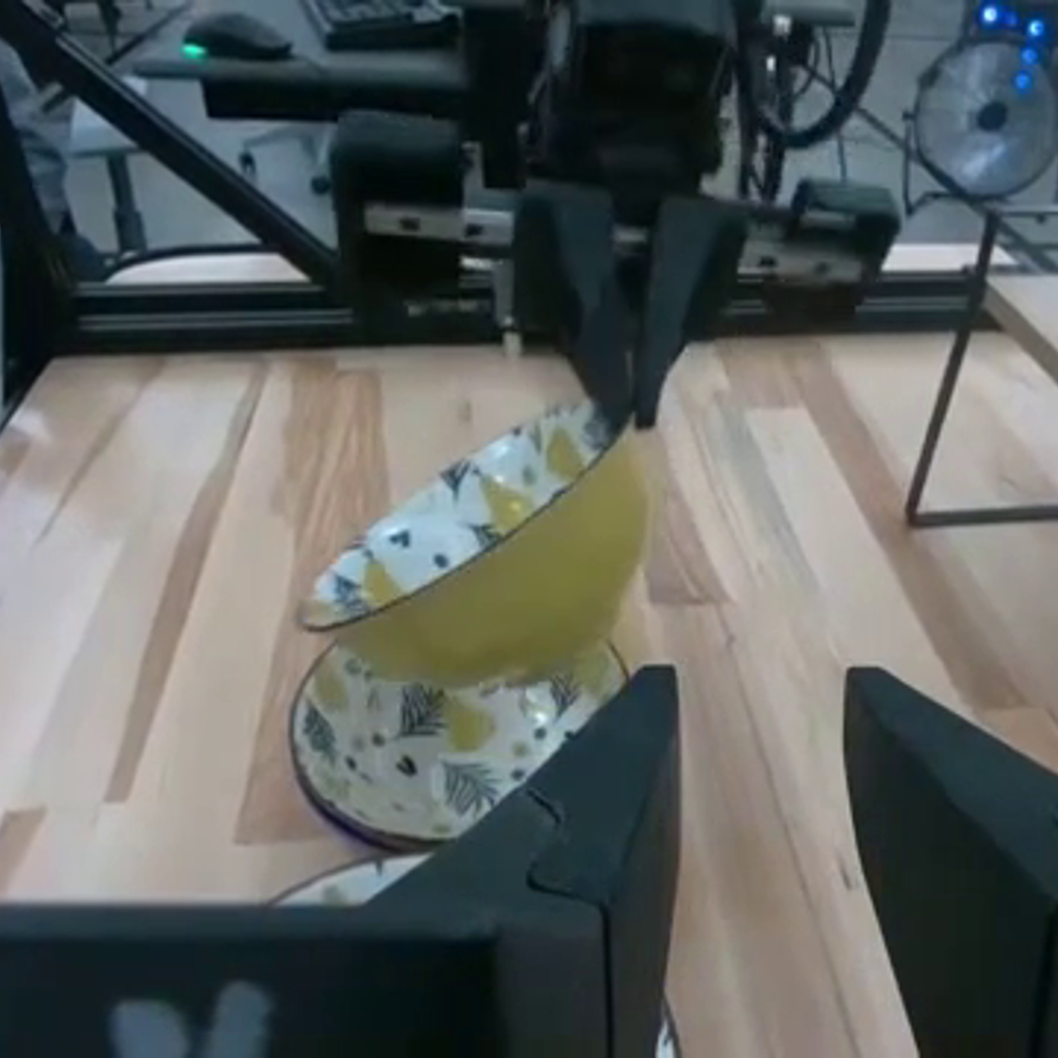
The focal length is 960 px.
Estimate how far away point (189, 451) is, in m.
0.565
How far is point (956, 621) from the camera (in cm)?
48.5
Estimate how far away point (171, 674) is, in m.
0.425
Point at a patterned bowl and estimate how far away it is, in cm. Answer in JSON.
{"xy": [468, 598], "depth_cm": 23.9}
